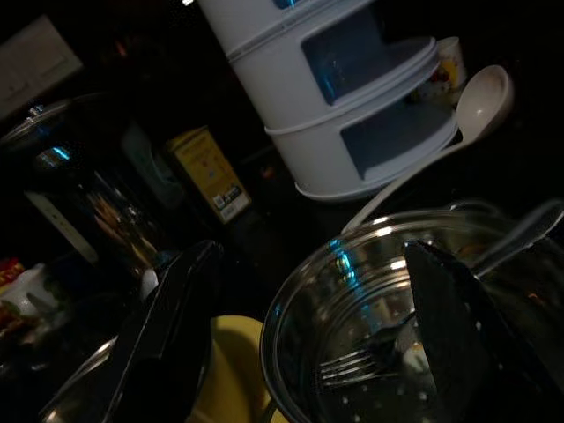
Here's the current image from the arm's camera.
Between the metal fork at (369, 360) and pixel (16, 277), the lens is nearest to the metal fork at (369, 360).
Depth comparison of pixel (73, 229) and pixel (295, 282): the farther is pixel (73, 229).
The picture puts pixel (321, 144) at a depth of 435 mm.
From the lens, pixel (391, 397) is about 206 mm away.
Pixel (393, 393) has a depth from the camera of 207 mm.
